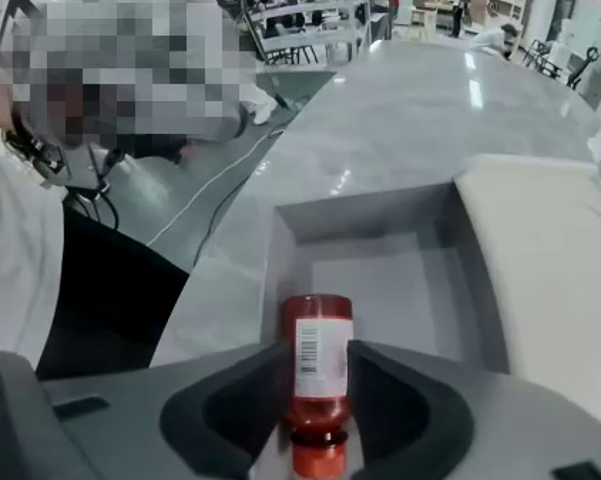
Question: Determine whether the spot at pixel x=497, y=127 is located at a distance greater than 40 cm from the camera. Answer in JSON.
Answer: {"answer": false}

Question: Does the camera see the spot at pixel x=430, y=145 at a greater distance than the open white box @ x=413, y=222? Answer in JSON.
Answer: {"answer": true}

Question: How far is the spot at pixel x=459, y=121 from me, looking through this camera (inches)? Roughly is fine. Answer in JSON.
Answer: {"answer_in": 9}

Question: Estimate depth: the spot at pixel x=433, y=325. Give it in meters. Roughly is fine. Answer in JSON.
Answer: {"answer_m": 0.13}

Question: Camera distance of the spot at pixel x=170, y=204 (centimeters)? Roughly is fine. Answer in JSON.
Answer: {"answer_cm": 144}

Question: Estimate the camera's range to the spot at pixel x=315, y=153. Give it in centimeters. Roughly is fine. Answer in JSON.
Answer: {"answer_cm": 25}

